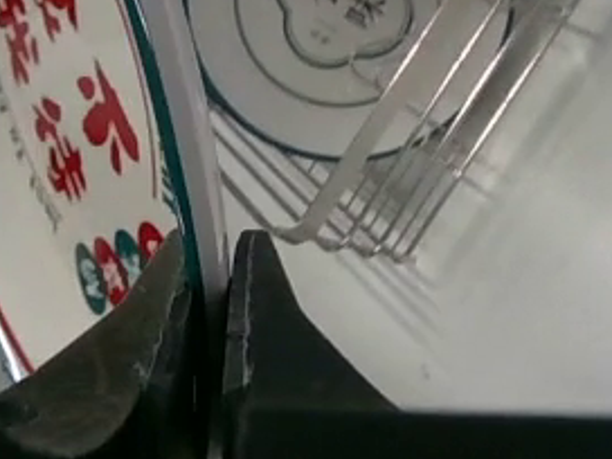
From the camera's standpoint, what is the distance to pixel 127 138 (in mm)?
170

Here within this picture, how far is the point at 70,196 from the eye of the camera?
0.662ft

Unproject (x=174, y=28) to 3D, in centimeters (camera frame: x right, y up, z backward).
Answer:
(-1.9, 2.8, -11.9)

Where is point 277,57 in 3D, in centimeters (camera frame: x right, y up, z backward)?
(-1.9, 10.2, -52.1)

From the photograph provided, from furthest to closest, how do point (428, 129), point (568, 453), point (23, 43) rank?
point (428, 129), point (23, 43), point (568, 453)

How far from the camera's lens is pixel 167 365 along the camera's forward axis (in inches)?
3.51

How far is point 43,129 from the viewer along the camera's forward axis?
0.658ft

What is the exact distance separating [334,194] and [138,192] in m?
0.28

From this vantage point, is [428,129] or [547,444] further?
[428,129]

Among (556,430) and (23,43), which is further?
(23,43)

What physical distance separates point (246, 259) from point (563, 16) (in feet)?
1.45

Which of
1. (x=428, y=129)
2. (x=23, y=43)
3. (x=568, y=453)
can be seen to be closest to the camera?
(x=568, y=453)

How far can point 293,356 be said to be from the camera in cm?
9.1

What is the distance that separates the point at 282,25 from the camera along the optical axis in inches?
20.37

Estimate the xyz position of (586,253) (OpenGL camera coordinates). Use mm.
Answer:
(139, -12, -456)

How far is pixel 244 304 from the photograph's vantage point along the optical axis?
0.349 ft

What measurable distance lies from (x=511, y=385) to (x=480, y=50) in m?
0.21

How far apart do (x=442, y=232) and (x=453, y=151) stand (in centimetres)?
5.2

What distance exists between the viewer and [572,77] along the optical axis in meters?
0.50

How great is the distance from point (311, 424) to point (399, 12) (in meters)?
0.51

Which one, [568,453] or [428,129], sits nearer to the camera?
[568,453]

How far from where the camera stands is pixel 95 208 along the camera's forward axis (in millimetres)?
194

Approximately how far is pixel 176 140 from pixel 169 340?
0.04 m
